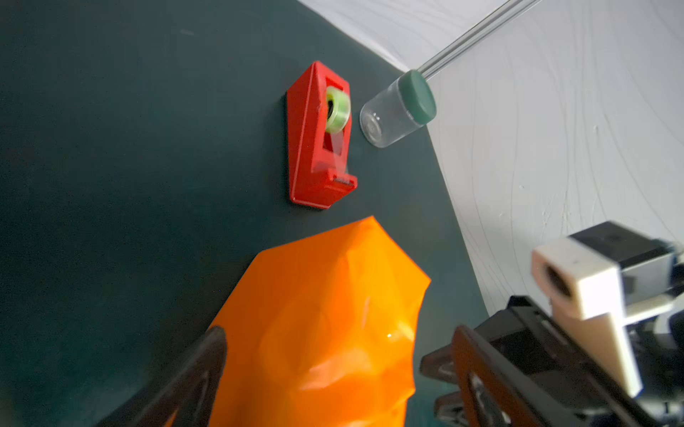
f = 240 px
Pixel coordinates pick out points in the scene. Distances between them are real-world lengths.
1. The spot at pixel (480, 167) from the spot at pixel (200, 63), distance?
Approx. 65.2 cm.
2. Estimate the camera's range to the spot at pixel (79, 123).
Approx. 17.3 cm.
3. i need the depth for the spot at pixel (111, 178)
Approx. 17.7 cm.
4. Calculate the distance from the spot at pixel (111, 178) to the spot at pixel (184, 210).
Approx. 5.1 cm.
